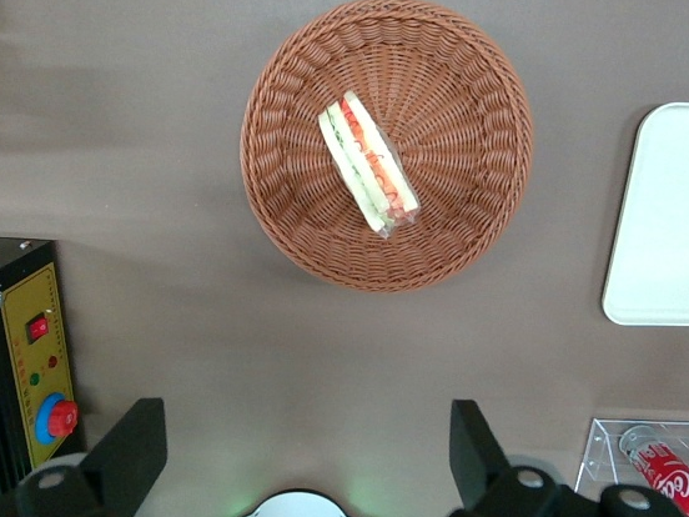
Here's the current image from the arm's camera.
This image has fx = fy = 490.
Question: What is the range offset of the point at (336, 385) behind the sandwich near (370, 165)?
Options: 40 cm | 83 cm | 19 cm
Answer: 19 cm

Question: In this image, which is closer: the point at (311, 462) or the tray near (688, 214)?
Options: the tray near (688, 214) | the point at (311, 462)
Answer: the tray near (688, 214)

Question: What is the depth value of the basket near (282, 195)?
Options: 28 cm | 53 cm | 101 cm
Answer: 53 cm

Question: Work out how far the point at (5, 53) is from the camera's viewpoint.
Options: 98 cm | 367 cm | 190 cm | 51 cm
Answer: 51 cm

